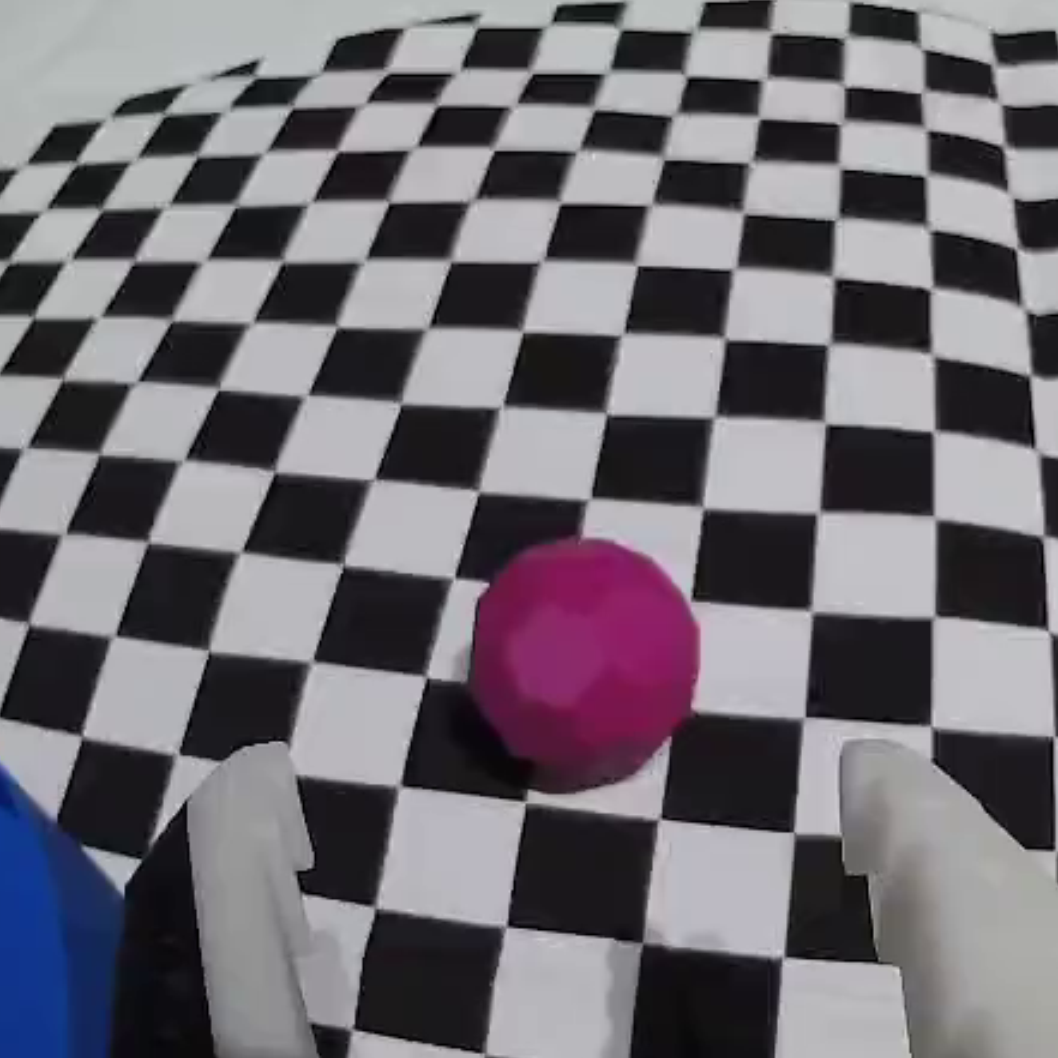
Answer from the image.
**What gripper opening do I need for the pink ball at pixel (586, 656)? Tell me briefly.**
Best guess: 0.034 m.

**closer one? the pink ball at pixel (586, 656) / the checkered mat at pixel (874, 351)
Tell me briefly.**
I'd say the pink ball.

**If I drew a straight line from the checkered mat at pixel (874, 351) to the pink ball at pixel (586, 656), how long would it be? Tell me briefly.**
Just about 0.104 m.

